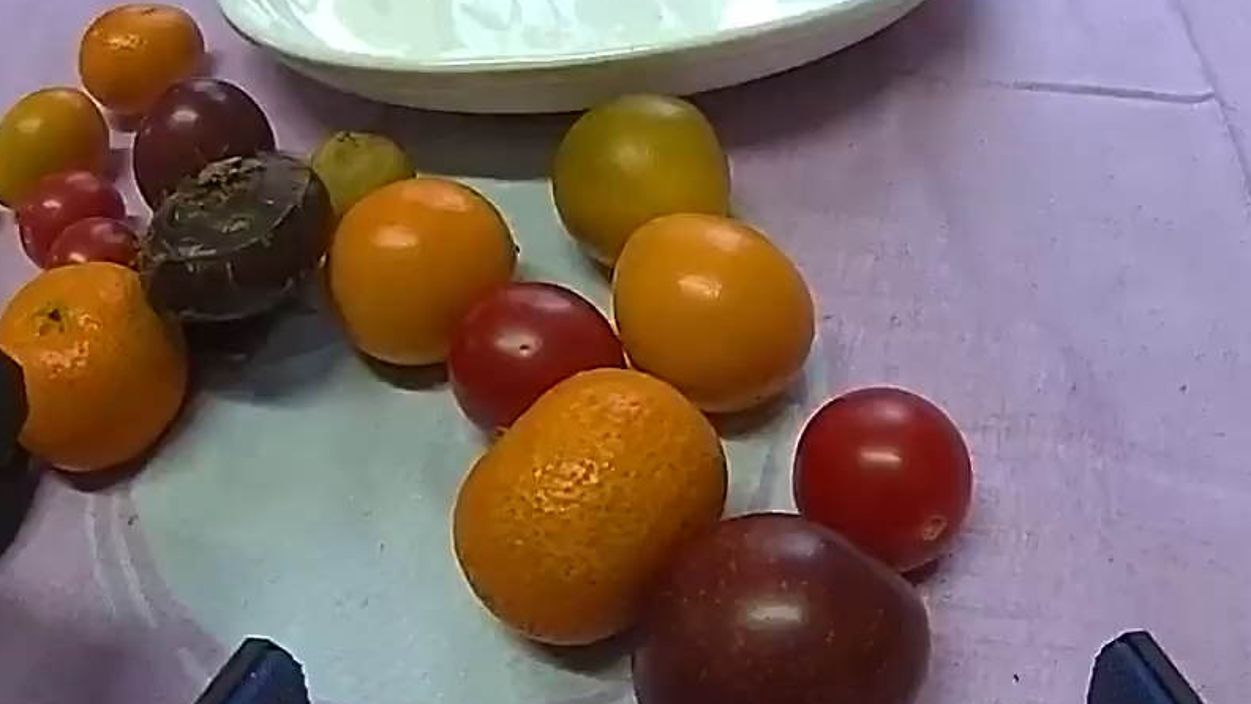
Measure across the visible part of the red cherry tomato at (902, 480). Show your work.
Physical size ≈ 2.9 cm
Endpoints: (806, 425), (965, 516)
Size in pixels = √((965 - 806)² + (516 - 425)²) = 183 px
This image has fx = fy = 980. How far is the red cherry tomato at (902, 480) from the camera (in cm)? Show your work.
Distance = focal length · physical size / size in pixels = 980 · 2.9 / 183 = 15.5 cm
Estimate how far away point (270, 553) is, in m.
0.169
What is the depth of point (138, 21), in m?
0.260
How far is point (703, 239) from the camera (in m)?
0.175
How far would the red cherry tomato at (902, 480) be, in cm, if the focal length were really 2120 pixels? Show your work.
Distance = focal length · physical size / size in pixels = 2120 · 2.9 / 183 = 33.6 cm
